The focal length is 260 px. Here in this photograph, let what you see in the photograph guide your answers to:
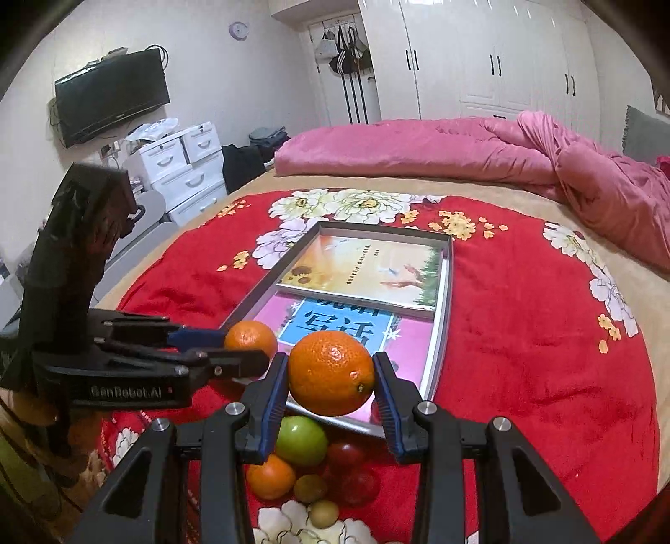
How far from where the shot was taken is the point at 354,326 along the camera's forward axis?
28.4 cm

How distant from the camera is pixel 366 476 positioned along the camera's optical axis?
15.4 cm

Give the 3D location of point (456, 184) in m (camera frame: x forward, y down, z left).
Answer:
(0.587, -0.289, -0.332)

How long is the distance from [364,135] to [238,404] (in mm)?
881

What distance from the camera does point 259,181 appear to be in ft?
2.804

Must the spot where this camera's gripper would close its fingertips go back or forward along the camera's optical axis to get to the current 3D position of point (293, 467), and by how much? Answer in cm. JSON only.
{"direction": "forward", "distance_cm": 4.5}

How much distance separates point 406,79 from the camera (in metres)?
1.767

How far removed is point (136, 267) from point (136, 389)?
0.644 metres

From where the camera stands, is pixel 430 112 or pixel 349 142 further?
pixel 430 112

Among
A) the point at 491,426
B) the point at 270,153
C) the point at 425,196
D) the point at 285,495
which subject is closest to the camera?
the point at 491,426

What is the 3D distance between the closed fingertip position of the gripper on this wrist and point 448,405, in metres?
0.136

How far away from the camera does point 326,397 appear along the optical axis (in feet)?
0.348

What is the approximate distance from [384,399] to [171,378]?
8.9 cm

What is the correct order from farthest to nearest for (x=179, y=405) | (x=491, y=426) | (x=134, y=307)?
1. (x=134, y=307)
2. (x=179, y=405)
3. (x=491, y=426)

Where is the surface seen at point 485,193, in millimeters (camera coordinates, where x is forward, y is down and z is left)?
(528, -249, -386)

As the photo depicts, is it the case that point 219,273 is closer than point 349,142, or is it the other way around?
point 219,273

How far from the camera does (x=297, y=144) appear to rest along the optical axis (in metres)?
0.806

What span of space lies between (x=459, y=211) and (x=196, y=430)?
50.1 cm

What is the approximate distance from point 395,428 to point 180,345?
15.9 centimetres

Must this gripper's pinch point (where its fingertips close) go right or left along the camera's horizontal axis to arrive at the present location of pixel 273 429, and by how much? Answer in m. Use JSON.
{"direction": "left", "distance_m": 0.022}

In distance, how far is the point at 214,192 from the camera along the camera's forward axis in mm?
1411

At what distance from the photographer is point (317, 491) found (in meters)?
0.154

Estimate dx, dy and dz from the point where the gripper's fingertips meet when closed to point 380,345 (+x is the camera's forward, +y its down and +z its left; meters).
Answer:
(0.132, 0.018, -0.050)

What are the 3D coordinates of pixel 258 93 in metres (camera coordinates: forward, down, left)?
(1.913, -1.990, 0.728)

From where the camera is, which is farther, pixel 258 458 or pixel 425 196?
pixel 425 196

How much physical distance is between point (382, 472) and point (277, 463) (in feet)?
0.276

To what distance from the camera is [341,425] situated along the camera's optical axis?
173 millimetres
